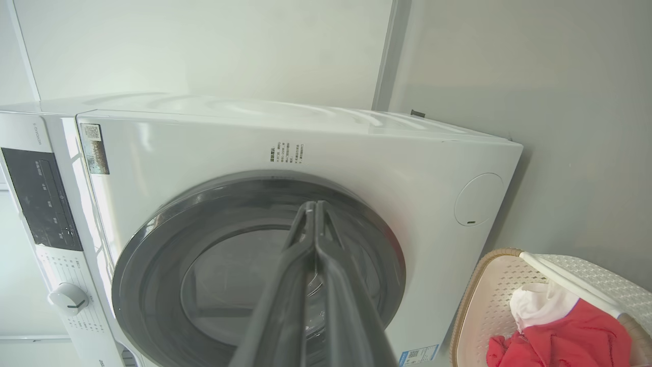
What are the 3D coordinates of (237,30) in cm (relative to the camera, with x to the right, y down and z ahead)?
(-29.2, -56.8, 80.8)

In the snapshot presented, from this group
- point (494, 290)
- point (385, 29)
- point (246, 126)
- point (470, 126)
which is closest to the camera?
point (246, 126)

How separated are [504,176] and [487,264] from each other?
180 mm

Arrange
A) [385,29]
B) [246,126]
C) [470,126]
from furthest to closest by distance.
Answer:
1. [385,29]
2. [470,126]
3. [246,126]

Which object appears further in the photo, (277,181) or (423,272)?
(423,272)

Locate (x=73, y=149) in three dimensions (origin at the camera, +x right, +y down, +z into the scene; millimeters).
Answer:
(-365, -79, 348)

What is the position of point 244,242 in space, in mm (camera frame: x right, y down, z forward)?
(-143, 67, 438)

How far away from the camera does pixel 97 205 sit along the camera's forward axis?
369 millimetres

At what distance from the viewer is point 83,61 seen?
0.757m

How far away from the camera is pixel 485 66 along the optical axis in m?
0.585

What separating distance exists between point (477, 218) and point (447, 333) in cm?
33.4

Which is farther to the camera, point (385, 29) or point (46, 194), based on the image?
point (385, 29)

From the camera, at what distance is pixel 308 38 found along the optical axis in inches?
33.81

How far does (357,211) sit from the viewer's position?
0.414m

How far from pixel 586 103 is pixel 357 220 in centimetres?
41.4

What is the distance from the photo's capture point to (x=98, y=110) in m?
0.351

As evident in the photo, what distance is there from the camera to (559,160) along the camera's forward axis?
1.402 feet

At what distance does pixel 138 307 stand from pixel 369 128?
49.1 cm

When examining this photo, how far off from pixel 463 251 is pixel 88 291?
75.1cm

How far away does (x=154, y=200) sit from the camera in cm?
36.8

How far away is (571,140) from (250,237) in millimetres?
567

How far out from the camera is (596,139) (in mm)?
372

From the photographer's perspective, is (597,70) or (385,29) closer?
(597,70)
